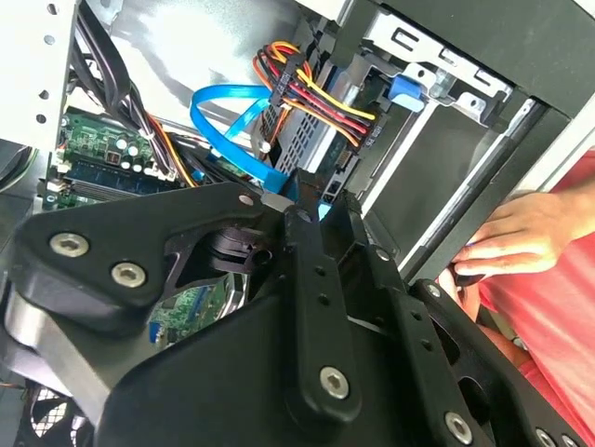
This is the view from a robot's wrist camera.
What's the distance from my viewpoint to pixel 221,390, in cm?
6.0
is pixel 504,125 closer than 40 centimeters to the camera
True or false?
true
In terms of distance from the camera, by what margin does pixel 150,117 exceed pixel 441,23, in cm?
9.8
